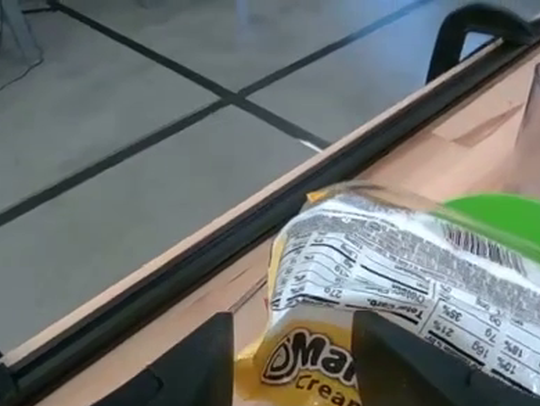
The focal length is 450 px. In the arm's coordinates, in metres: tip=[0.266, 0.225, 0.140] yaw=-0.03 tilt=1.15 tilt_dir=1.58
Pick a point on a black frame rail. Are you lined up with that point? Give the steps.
Black frame rail: pixel (112, 323)
Spot straight below the gripper: (302, 399)
Gap right in the image ≈ -0.114 m
Gap up in the image ≈ 0.107 m
Image right, in the arm's axes = (cos(yaw), sin(yaw)) = (cos(-0.03), sin(-0.03)) = (1.000, -0.030)
Image up, in the arm's axes = (-sin(yaw), cos(yaw)) = (0.030, 1.000)
Move = gap right * image right + gap up * image up = -0.114 * (1.000, -0.030) + 0.107 * (0.030, 1.000) = (-0.111, 0.110) m
Goal = tip + move = (0.266, 0.225) + (-0.111, 0.110) = (0.155, 0.335) m
Length of the move = sqrt((-0.111)^2 + 0.110^2) = 0.156 m
Lined up (within 0.02 m)? 0.156 >= 0.02, so no
